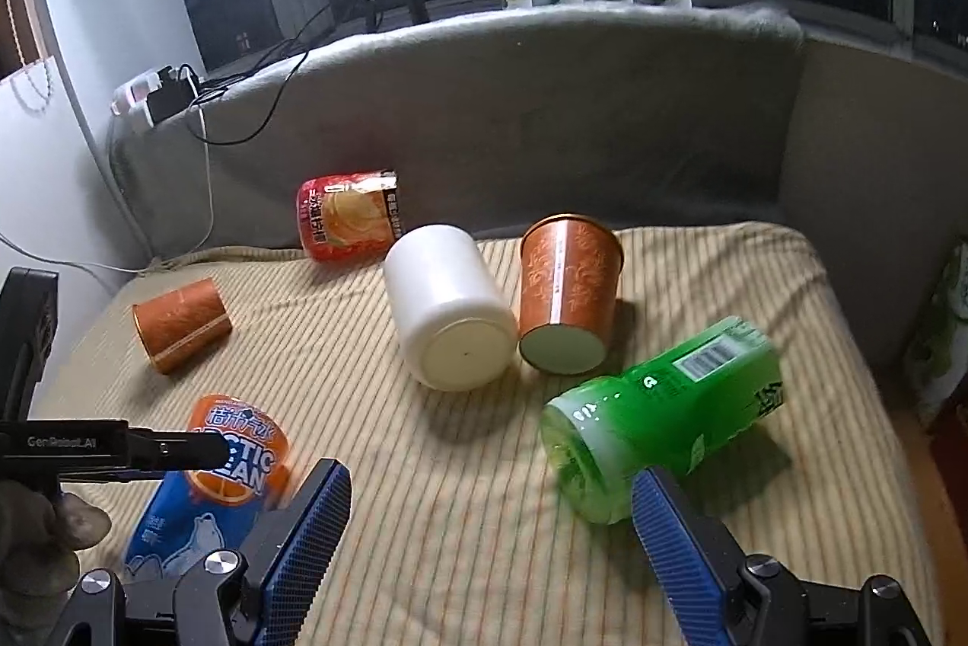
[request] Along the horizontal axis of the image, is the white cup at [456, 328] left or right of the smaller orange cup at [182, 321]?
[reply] right
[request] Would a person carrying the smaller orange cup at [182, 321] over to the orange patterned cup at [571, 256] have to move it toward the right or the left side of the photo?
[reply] right
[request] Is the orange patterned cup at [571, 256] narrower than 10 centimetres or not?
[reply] yep
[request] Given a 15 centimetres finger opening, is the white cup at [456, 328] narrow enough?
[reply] yep
